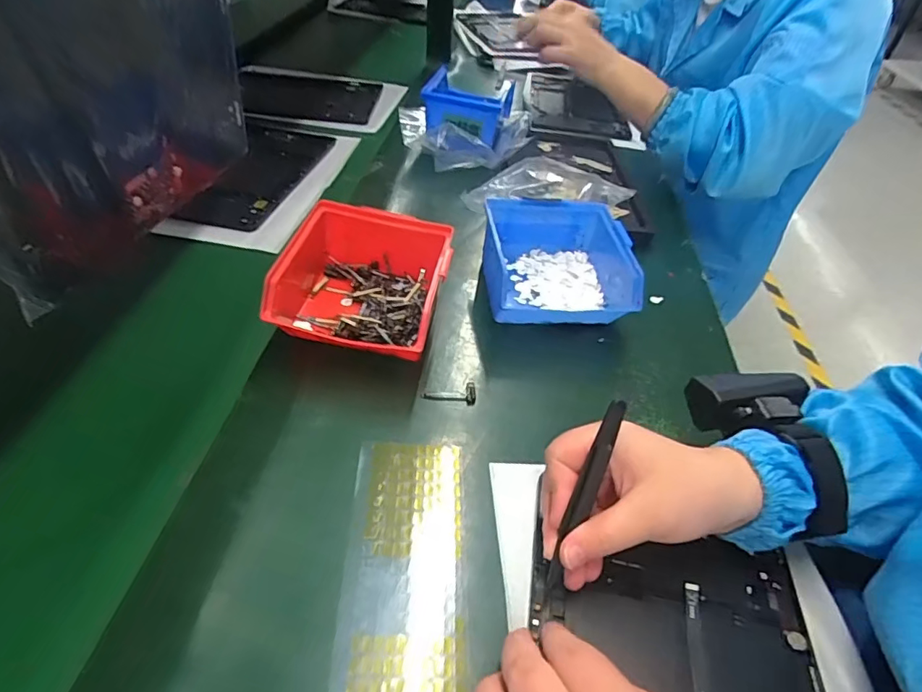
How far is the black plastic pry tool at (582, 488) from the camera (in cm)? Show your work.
Edges: (621, 400), (545, 595)
Physical size across the line of sight ≈ 11.7 cm
Size in pixels = √((621 - 545)² + (595 - 400)²) = 209 px
Focal length ≈ 520 px
Distance from the camera = focal length × physical size / size in pixels = 520 × 11.7 / 209 = 29.1 cm
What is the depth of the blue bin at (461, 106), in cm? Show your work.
Edges: (420, 92), (509, 114)
Physical size across the line of sight ≈ 12.5 cm
Size in pixels = √((509 - 420)² + (114 - 92)²) = 92 px
Distance from the camera = focal length × physical size / size in pixels = 520 × 12.5 / 92 = 70.7 cm
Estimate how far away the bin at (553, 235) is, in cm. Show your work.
Edges: (482, 271), (643, 271)
Physical size across the line of sight ≈ 14.8 cm
Size in pixels = 643 - 482 = 161 px
Distance from the camera = focal length × physical size / size in pixels = 520 × 14.8 / 161 = 47.8 cm
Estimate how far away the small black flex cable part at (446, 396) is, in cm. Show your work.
Edges: (423, 393), (476, 401)
Physical size across the line of sight ≈ 4.2 cm
Size in pixels = √((476 - 423)² + (401 - 393)²) = 54 px
Distance from the camera = focal length × physical size / size in pixels = 520 × 4.2 / 54 = 40.4 cm
